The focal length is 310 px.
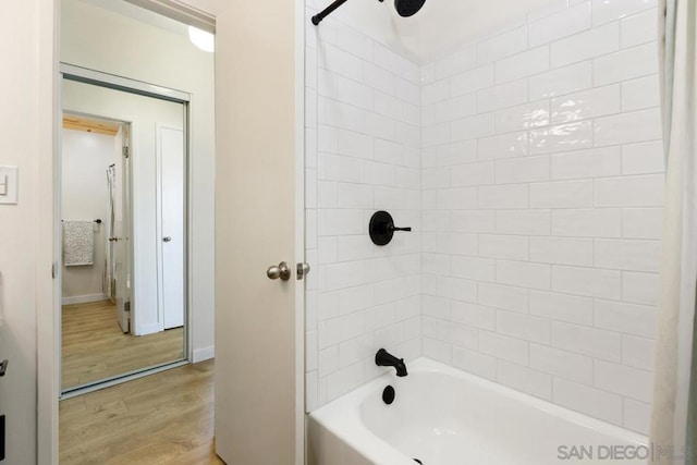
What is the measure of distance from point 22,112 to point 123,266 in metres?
2.59

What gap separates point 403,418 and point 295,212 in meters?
1.11

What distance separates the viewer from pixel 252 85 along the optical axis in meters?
1.31

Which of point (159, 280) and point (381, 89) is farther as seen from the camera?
point (159, 280)

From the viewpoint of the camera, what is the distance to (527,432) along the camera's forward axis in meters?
1.30

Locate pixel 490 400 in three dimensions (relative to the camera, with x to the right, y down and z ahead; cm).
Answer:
(64, 76, 142)

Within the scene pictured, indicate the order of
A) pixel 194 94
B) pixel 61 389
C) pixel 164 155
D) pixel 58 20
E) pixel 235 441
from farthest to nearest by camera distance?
pixel 164 155
pixel 194 94
pixel 61 389
pixel 235 441
pixel 58 20

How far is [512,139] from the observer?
138cm

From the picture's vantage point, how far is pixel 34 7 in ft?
3.42

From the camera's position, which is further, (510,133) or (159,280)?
(159,280)

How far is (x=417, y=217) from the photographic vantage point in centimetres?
170

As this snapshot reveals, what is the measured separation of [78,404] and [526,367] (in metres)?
2.62

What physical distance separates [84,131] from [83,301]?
2.30 m

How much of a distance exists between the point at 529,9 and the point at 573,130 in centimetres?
57

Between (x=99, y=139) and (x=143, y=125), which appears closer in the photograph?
(x=143, y=125)

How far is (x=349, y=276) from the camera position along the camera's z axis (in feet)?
4.47

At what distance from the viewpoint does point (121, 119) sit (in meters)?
2.88

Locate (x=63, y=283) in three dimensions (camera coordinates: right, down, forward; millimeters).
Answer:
(-3782, 680, 4180)

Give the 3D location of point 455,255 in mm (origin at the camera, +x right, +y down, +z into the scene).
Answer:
(547, 117, 1604)

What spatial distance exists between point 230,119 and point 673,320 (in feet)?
5.20

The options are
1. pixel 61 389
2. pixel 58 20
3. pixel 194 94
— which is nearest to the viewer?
pixel 58 20

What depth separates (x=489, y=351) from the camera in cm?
149

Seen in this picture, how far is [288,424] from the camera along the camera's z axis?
1.14m
